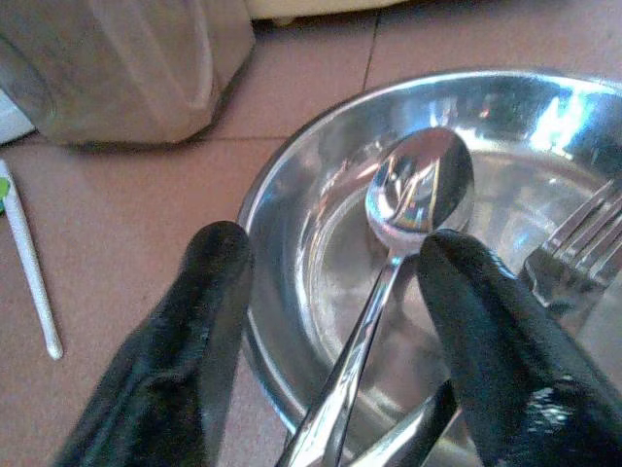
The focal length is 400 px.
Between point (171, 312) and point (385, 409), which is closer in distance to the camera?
point (171, 312)

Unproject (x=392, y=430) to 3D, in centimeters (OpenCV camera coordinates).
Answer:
(2.0, 5.2, 10.3)

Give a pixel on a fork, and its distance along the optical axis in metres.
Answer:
(572, 252), 0.125 metres

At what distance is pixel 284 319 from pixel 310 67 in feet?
0.576

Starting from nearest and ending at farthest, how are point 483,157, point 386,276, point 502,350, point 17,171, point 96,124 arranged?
point 502,350 < point 386,276 < point 483,157 < point 96,124 < point 17,171

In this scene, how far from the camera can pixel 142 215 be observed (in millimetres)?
202

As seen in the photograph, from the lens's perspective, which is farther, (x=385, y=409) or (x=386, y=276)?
(x=386, y=276)

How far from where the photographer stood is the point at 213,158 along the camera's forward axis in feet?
0.709

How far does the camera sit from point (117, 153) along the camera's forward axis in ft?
0.765

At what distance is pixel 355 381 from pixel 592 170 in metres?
0.118

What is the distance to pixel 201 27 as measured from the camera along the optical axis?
0.617ft

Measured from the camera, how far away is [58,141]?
220 millimetres

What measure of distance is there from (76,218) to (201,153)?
0.248 ft

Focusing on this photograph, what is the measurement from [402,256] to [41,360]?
153 millimetres

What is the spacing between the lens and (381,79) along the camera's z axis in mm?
227

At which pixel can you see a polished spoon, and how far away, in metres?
(413,194), 0.143 metres

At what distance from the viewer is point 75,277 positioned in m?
0.184

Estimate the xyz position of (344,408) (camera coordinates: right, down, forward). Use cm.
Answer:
(0.8, 4.8, 10.8)

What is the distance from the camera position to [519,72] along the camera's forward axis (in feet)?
0.505
